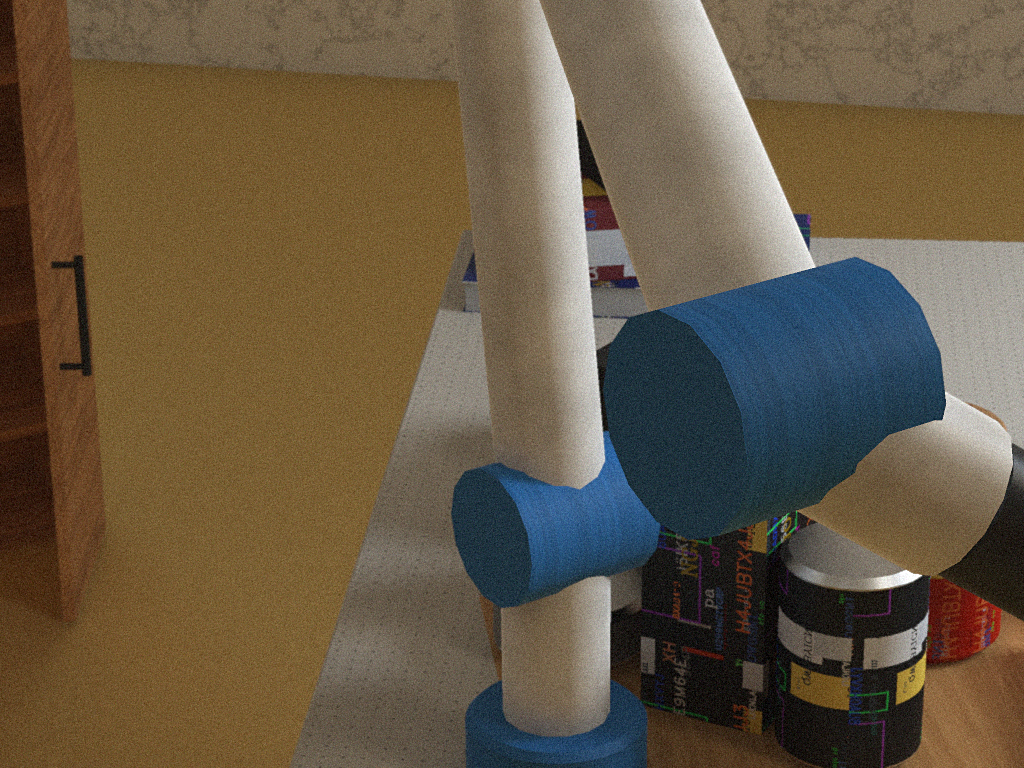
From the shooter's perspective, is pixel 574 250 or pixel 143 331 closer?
pixel 574 250

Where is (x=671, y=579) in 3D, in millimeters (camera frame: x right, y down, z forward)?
(81, 99, 1416)

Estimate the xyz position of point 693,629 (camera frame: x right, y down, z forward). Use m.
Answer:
(0.092, 0.125, 1.420)

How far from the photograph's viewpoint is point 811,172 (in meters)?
4.720

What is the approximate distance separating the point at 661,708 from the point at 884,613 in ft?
0.503

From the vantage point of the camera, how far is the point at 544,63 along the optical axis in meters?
1.256

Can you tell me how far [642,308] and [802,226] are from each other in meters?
0.173

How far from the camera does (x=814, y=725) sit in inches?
54.30

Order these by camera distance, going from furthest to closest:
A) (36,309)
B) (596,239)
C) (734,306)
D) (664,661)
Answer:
(36,309), (596,239), (664,661), (734,306)

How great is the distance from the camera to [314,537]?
3453 millimetres

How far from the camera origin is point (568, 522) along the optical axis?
1.303 m

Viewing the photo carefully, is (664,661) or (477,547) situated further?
(664,661)

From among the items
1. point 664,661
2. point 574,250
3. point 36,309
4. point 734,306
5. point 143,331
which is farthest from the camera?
point 143,331

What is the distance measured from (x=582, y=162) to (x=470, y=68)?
743 millimetres

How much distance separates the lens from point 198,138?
16.162ft

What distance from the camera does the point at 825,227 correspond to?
4469 millimetres

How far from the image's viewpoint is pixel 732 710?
56.17 inches

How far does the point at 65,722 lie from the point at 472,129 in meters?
1.893

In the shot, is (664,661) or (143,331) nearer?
(664,661)

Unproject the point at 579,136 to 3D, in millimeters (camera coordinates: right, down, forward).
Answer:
(48, -178, 1999)

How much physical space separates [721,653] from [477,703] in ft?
0.423

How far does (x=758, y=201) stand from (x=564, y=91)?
1.365 feet

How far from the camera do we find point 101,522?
11.294 ft
